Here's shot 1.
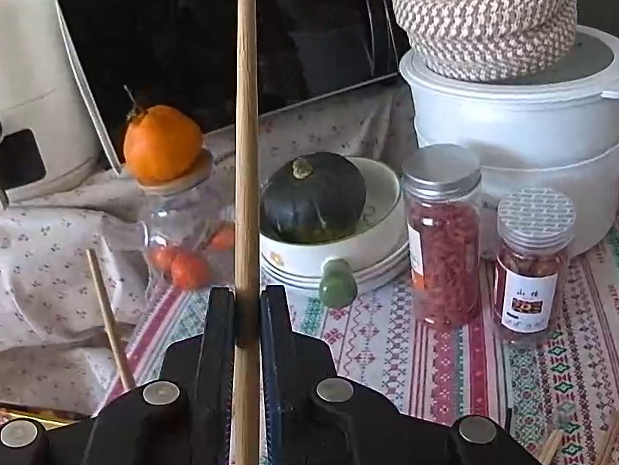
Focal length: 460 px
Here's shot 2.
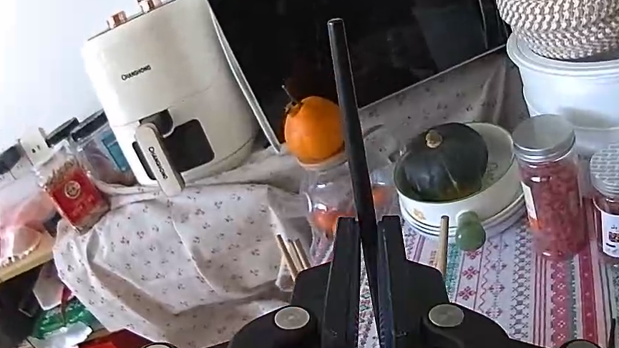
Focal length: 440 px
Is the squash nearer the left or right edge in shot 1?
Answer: Left
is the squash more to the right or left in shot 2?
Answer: Right
